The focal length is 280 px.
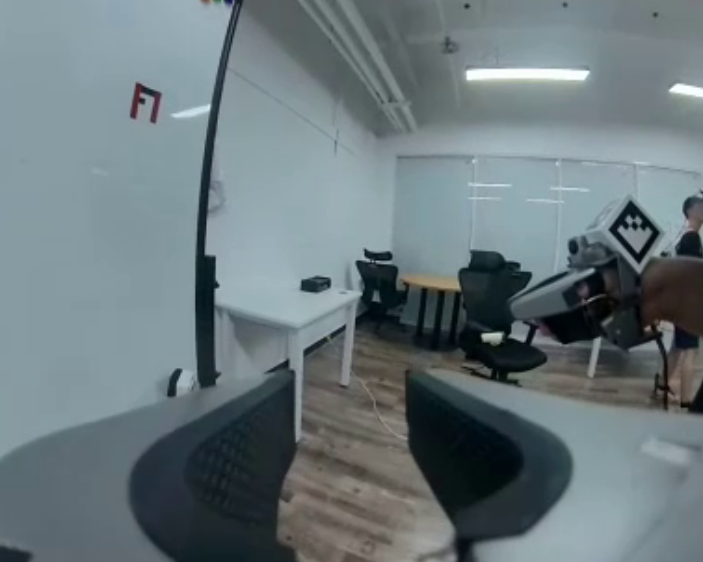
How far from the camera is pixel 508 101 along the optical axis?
126.21 inches

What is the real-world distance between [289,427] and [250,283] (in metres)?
1.945

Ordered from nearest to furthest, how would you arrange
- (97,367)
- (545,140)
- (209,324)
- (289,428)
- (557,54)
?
(289,428) → (97,367) → (209,324) → (557,54) → (545,140)

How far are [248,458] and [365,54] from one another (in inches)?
114.17

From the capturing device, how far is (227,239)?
1.657m

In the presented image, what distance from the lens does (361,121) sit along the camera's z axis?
10.801 ft

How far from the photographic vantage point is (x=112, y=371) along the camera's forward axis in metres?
0.357

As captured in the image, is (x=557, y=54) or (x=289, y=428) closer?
(x=289, y=428)

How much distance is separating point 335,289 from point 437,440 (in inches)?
86.84

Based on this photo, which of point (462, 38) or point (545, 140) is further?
point (545, 140)

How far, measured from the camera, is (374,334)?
11.666ft

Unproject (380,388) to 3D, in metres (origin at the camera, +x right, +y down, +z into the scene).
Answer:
(0.239, 0.894, 2.315)

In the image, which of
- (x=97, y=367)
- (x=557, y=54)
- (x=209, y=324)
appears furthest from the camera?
(x=557, y=54)

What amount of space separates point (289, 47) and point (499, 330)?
2.912m

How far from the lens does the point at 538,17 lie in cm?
185.2

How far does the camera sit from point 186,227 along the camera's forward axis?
0.455 metres

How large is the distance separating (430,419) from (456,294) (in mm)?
3584

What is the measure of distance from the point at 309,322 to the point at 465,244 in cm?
291.2

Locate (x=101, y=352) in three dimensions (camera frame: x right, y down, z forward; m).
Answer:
(-0.371, 0.122, 0.338)

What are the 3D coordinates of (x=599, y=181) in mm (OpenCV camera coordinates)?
(3365, -1204, 2926)

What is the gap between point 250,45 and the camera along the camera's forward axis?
1428 millimetres

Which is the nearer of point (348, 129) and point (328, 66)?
point (328, 66)

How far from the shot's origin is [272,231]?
2.051 metres
